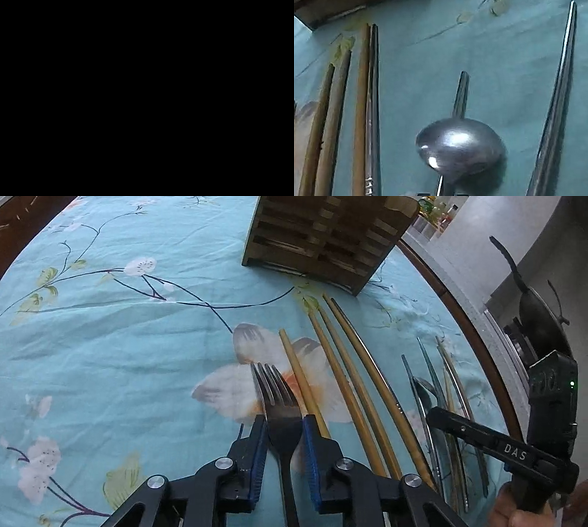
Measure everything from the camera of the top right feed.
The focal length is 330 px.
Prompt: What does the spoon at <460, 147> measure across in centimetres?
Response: 3.1 centimetres

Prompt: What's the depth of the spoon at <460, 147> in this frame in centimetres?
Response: 12.6 centimetres

